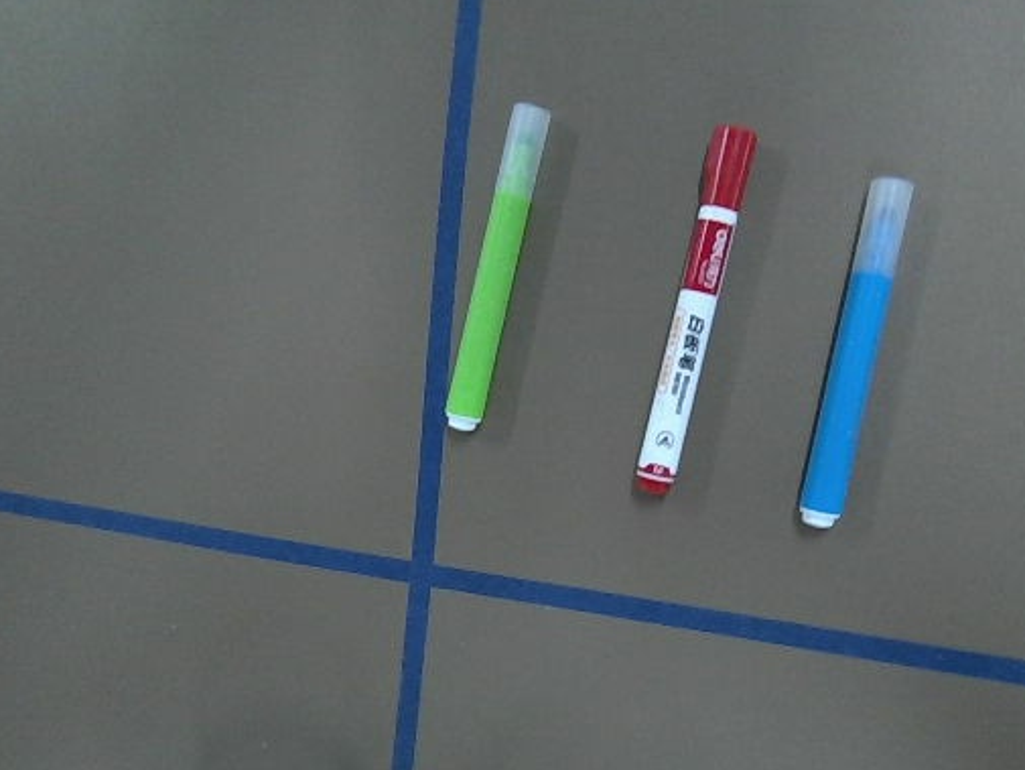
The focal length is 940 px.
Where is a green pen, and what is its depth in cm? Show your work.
Position in the image: (526, 135)
Opposite edges: (460, 430), (533, 105)
Size in pixels = sqrt((533 - 460)^2 + (430 - 105)^2) = 333 px
Real size ≈ 12.1 cm
Depth = focal length * real size / size in pixels = 940 * 12.1 / 333 = 34.2 cm
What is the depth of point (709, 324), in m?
0.329
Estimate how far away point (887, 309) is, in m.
0.325
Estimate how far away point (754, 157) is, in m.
0.324
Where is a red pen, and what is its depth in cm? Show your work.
Position in the image: (729, 155)
Opposite edges: (649, 490), (736, 127)
Size in pixels = sqrt((736 - 649)^2 + (490 - 127)^2) = 373 px
Real size ≈ 12.8 cm
Depth = focal length * real size / size in pixels = 940 * 12.8 / 373 = 32.3 cm
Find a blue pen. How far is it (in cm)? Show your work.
Position in the image: (869, 287)
Opposite edges: (817, 527), (892, 179)
Size in pixels = sqrt((892 - 817)^2 + (527 - 179)^2) = 356 px
Real size ≈ 12.1 cm
Depth = focal length * real size / size in pixels = 940 * 12.1 / 356 = 31.9 cm
